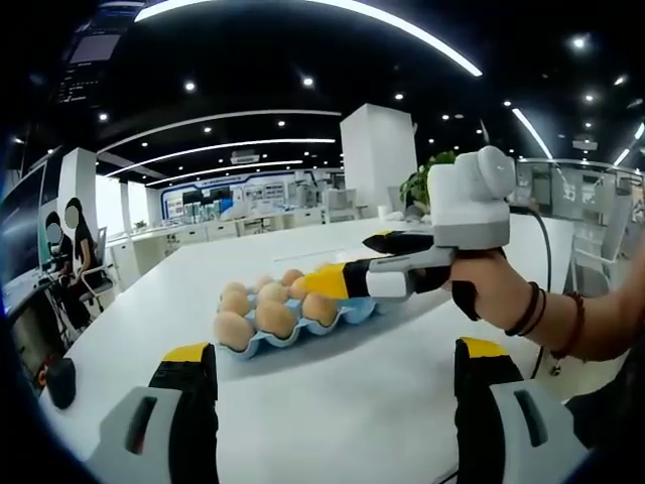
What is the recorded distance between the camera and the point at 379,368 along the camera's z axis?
17.9 centimetres

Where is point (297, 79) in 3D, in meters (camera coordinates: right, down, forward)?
(-0.539, -2.622, 2.625)

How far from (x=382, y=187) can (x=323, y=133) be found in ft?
9.29

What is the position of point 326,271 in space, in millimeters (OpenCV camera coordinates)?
(-5, 26, 200)

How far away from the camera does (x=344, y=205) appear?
3.54m

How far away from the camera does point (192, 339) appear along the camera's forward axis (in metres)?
0.23

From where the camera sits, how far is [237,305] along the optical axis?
9.03 inches

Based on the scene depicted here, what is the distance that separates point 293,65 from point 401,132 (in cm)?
239.6

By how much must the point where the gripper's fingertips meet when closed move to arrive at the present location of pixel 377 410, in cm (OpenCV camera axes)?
(3.9, 8.3, 0.6)

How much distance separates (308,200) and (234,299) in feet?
11.92

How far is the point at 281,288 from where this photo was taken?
262mm

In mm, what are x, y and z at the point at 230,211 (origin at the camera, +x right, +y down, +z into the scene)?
(-1479, -481, 2849)

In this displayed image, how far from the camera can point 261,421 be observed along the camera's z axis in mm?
120

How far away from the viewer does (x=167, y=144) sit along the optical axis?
3640 millimetres

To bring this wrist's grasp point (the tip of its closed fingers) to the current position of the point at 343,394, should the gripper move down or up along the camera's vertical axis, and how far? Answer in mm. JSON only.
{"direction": "down", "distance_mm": 79}

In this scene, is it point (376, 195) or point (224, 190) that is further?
point (224, 190)

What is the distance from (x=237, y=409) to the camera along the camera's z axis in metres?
0.13

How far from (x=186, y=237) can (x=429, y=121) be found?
17.631ft

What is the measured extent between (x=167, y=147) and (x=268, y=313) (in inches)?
234.80

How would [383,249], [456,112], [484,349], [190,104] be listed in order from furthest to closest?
[456,112]
[190,104]
[383,249]
[484,349]

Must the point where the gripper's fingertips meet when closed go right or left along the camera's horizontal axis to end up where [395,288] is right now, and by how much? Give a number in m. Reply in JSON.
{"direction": "right", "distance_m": 0.055}

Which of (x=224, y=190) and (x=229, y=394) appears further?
(x=224, y=190)

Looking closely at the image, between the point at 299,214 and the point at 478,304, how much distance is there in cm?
291.2

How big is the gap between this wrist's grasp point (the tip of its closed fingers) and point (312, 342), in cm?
12.5

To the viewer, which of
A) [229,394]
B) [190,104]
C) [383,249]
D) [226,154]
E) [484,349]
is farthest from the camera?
[226,154]

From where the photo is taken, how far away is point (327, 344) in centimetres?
22.6

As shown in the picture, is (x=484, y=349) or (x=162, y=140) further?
(x=162, y=140)
